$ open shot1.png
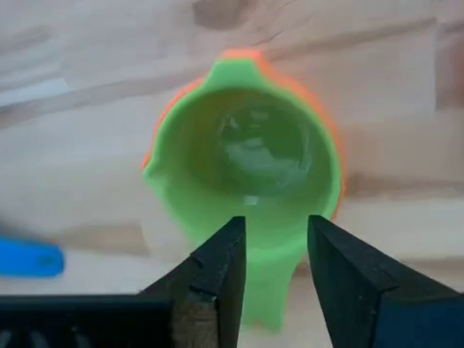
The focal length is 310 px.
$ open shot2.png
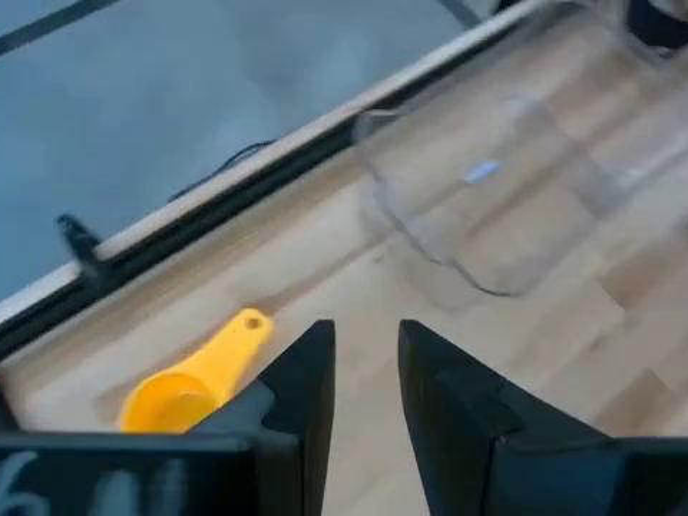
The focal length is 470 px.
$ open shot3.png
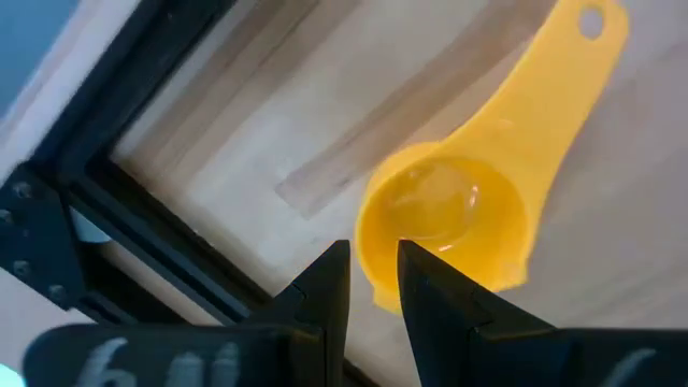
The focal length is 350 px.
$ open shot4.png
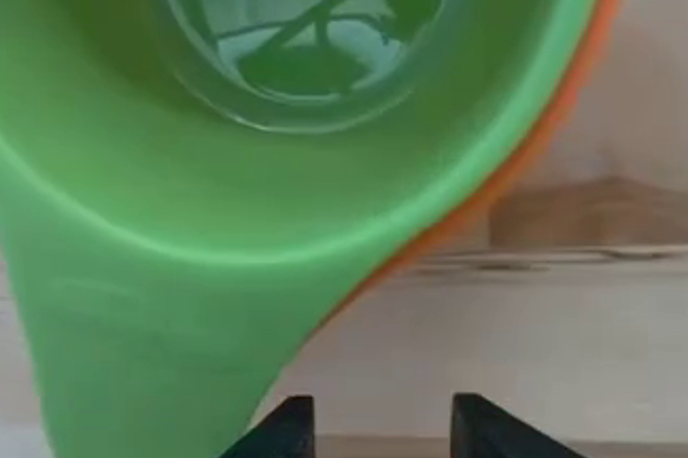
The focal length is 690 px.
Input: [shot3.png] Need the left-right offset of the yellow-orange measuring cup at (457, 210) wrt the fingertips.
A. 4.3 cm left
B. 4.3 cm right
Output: B
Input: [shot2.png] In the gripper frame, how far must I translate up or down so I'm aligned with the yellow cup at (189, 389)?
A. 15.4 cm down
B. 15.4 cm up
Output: A
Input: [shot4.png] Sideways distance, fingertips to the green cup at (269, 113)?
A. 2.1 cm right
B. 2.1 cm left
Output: B
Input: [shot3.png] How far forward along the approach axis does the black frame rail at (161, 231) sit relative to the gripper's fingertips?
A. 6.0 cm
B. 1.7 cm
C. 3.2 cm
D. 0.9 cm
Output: A
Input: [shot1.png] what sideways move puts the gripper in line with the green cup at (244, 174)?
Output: 1.4 cm left
